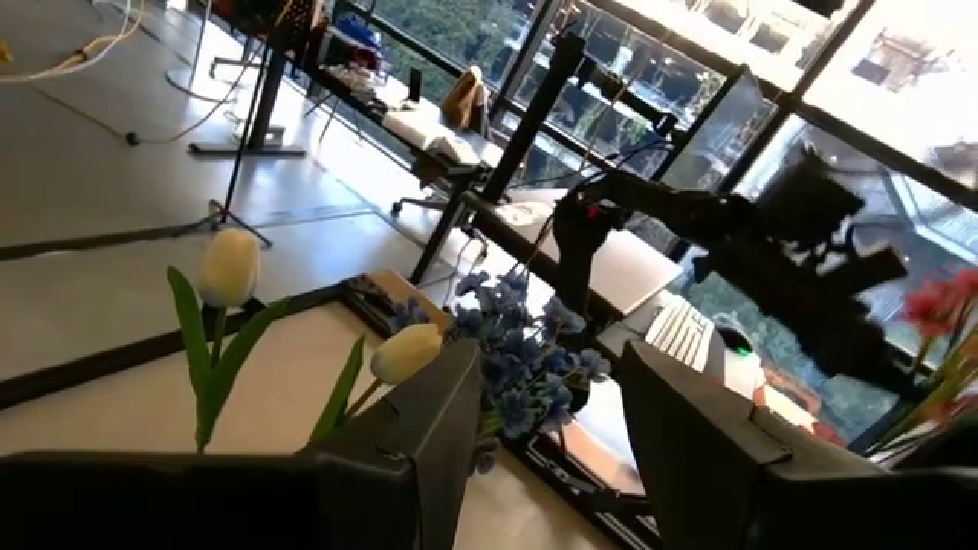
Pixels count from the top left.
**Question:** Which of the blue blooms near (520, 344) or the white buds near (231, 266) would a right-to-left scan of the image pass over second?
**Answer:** the white buds

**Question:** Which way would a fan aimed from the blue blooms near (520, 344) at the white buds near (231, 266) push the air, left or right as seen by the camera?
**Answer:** left

